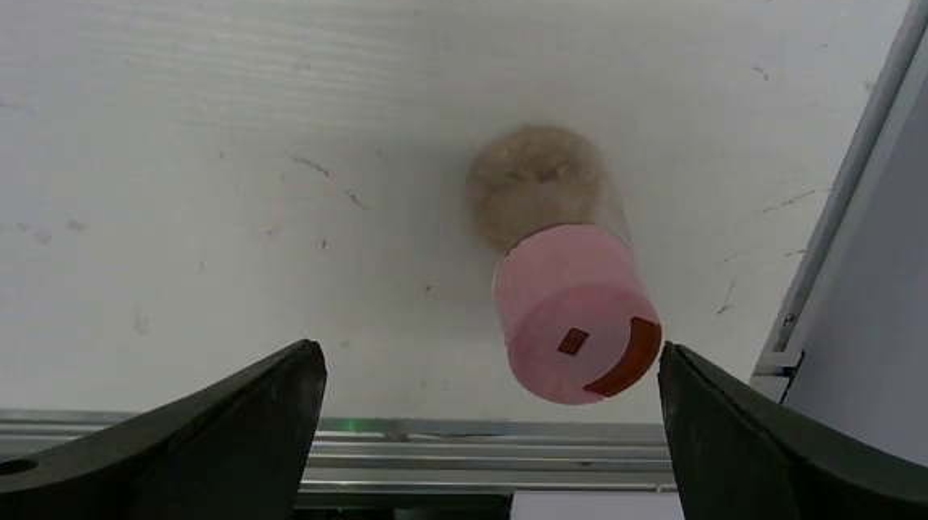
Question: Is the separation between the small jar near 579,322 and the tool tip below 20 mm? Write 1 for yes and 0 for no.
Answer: 0

